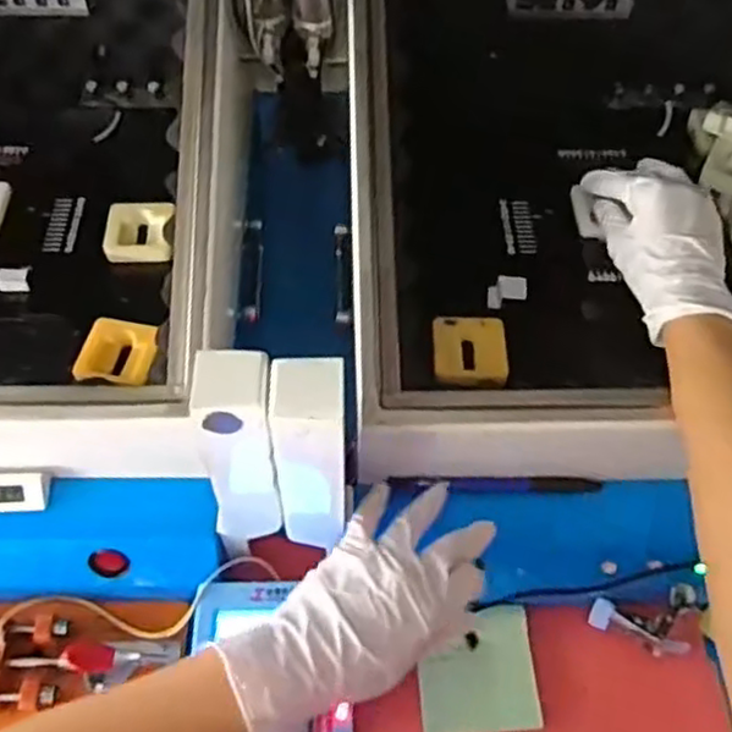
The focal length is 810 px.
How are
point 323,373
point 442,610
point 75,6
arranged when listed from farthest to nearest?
point 75,6 > point 442,610 > point 323,373

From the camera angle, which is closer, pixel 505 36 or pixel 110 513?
pixel 110 513

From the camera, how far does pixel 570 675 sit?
1.826ft

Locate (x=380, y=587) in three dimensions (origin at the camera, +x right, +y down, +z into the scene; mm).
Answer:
(8, 119, 445)

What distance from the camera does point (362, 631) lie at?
0.43 m

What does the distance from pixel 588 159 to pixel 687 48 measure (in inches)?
6.40

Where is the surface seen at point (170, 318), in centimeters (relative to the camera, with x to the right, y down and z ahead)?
(-12.4, -3.0, 51.5)

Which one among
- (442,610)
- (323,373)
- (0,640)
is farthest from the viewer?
(0,640)

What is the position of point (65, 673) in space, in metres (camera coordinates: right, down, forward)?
(-0.191, 0.195, 0.526)

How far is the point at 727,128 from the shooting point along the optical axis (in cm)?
64.2

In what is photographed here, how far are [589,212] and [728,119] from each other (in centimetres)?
14.8

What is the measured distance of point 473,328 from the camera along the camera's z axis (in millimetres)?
563

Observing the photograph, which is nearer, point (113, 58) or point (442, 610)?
point (442, 610)

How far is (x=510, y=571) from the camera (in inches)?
21.22

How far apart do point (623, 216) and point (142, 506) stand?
1.254ft

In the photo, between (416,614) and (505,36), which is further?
(505,36)

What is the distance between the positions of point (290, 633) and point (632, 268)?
1.043 ft

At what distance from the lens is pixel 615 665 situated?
56.3 centimetres

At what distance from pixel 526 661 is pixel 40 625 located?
0.32 m

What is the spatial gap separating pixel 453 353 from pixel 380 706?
0.23 meters

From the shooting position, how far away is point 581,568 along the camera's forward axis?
54.2 cm

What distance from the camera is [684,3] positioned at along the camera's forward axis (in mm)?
691

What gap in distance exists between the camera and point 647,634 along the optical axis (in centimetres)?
55.3
